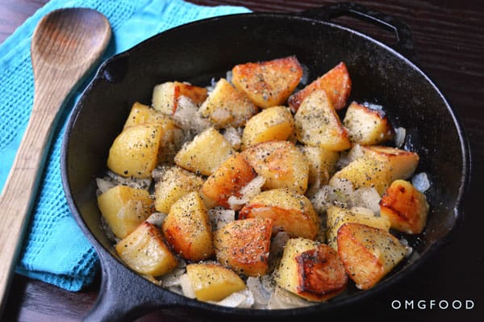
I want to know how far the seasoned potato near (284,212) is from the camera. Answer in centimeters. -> 52.4 cm
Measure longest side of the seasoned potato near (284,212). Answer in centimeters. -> 4.7 cm
